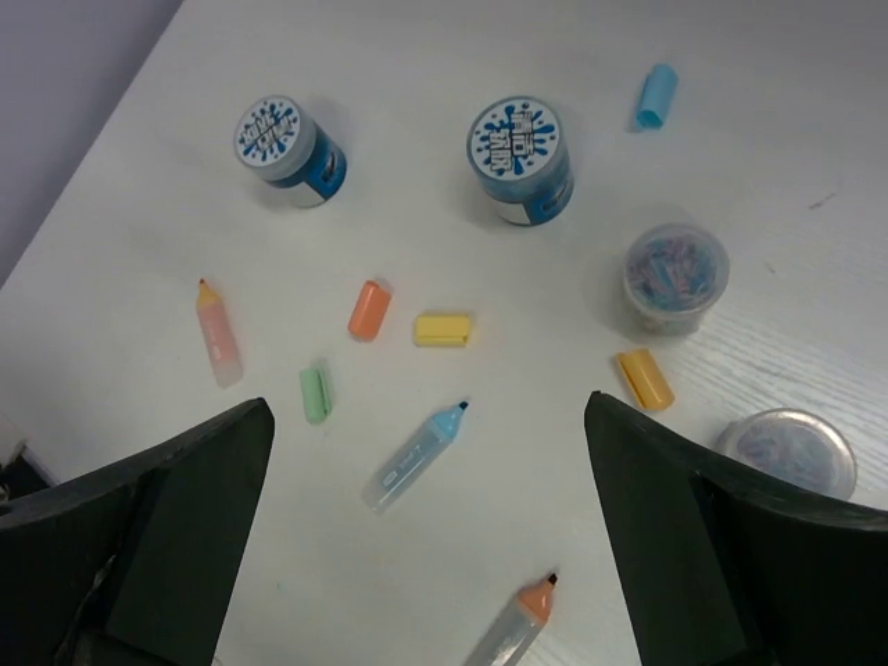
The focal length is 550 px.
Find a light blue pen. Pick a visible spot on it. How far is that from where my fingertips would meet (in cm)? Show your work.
Where the fingertips would meet: pixel (427, 408), depth ≈ 14.9 cm
Light blue pen: pixel (430, 440), depth ≈ 38.7 cm
Forward = object depth - fingertip depth = 38.7 - 14.9 = 23.8 cm
Right of the fingertips ≈ -0.6 cm
Down from the fingertips ≈ 5.4 cm
Total distance = sqrt(forward^2 + right^2 + down^2) = sqrt(23.8^2 + (-0.6)^2 + 5.4^2) = 24.4 cm
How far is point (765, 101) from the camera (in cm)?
37.7
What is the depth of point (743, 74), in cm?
38.6
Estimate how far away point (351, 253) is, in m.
0.453
